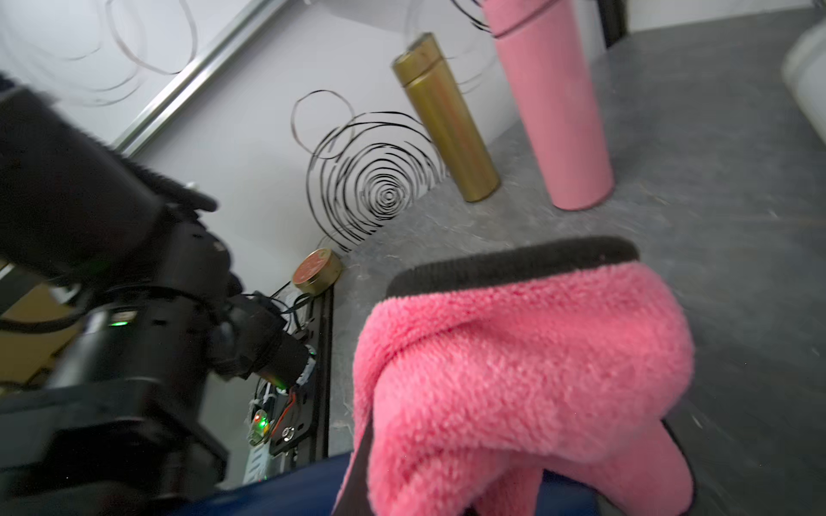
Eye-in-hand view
- camera-to-soft pink cloth at <509, 380> distance: 2.2 inches
- the dark strip at <480, 271> → the soft pink cloth at <509, 380> length: 0.8 inches
- the dark strip at <480, 271> tip-to-tip length: 2.1 inches
